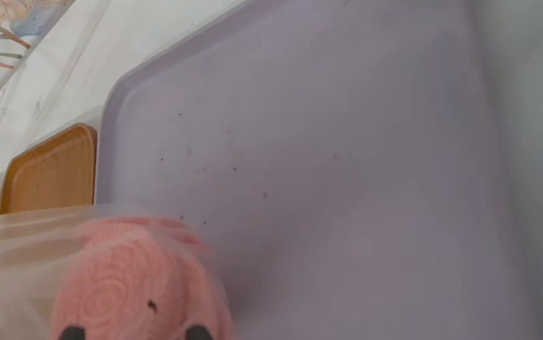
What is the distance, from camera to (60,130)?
0.361 meters

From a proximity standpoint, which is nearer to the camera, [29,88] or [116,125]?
[116,125]

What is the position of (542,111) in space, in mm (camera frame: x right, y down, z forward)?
(67, -16, 140)

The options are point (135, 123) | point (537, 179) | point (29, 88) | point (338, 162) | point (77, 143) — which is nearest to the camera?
point (537, 179)

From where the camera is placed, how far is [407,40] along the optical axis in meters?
0.162

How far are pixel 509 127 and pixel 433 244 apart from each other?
0.121 ft

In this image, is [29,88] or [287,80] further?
[29,88]

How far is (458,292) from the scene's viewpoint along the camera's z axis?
146mm

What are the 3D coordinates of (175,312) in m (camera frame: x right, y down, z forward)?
(-0.024, 0.032, 0.107)

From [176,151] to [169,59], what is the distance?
52mm

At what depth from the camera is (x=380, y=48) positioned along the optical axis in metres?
0.168

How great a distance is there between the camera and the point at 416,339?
152mm

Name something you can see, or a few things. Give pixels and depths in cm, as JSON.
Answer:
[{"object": "cookies", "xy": [120, 310], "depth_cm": 10.1}]

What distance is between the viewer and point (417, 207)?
15.5cm

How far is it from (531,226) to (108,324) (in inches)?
4.37

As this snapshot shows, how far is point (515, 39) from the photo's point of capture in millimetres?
145

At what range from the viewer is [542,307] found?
0.138 metres

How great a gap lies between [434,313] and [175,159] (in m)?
0.137
